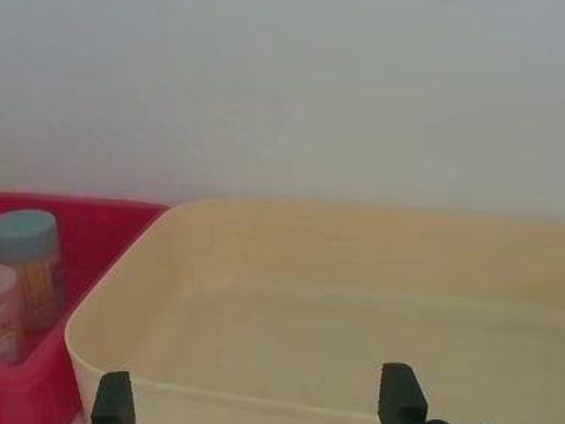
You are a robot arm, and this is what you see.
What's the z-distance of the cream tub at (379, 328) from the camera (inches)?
Somewhere near 18.0 in.
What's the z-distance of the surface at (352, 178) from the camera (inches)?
Somewhere near 19.2 in.
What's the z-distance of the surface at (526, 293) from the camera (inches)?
Somewhere near 18.5 in.
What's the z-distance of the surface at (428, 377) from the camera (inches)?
Somewhere near 16.1 in.
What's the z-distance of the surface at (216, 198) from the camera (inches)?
Somewhere near 19.3 in.
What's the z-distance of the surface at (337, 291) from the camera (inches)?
Somewhere near 19.6 in.
